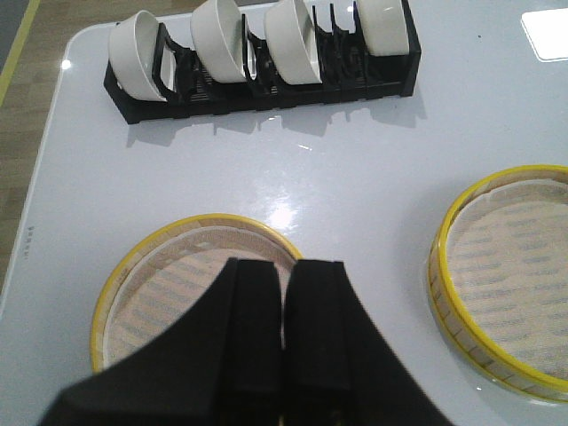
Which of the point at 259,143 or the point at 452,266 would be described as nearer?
the point at 452,266

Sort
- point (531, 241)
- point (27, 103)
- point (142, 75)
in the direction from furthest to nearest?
1. point (27, 103)
2. point (142, 75)
3. point (531, 241)

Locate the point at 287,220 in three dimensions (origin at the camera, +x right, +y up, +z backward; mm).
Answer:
(4, -33, -524)

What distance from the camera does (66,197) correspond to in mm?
571

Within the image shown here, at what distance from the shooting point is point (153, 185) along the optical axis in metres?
0.57

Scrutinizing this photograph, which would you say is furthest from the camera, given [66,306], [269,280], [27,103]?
[27,103]

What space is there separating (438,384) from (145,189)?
0.41 metres

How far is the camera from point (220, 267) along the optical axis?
474 mm

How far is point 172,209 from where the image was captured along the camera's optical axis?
1.802 feet

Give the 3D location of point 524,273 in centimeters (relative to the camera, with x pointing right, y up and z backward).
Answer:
(23.4, -7.9, -43.0)

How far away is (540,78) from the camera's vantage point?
592 millimetres

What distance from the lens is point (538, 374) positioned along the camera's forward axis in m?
0.35

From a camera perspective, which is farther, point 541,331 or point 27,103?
point 27,103

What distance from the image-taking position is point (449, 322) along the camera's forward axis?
41.5 centimetres

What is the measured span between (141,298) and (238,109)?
0.28 metres

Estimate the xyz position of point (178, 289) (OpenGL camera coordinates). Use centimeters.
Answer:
(-11.4, -10.3, -46.8)

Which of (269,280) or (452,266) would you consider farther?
(452,266)

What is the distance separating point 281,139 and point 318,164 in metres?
0.06

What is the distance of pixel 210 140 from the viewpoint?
59.6cm

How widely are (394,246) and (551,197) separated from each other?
0.17m

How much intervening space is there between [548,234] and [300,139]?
0.30 meters

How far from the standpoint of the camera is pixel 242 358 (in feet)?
0.26

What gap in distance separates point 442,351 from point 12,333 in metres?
0.46
